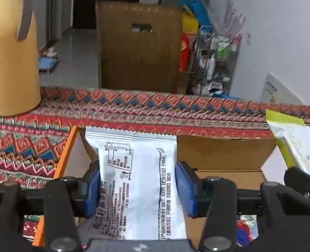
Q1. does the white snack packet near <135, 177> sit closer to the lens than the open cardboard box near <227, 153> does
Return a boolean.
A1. true

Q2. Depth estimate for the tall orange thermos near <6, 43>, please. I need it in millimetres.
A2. 414 millimetres

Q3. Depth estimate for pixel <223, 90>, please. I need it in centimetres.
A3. 219.6 centimetres

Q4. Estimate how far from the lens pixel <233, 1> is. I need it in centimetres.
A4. 207.1 centimetres

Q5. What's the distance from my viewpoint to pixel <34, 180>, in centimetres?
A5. 35.1 centimetres

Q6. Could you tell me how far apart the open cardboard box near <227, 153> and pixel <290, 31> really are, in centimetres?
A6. 123.8 centimetres

